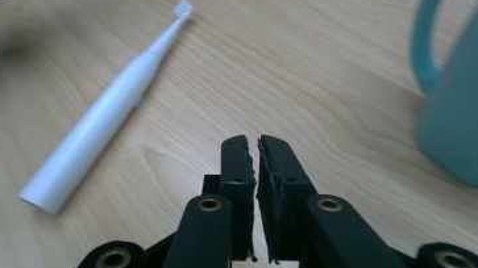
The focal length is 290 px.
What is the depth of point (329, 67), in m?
0.239
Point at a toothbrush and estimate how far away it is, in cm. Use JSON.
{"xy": [49, 188], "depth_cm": 18.1}
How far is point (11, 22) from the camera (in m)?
0.332
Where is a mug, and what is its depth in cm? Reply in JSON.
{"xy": [462, 124], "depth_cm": 14.8}
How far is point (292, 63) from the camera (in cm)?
24.6
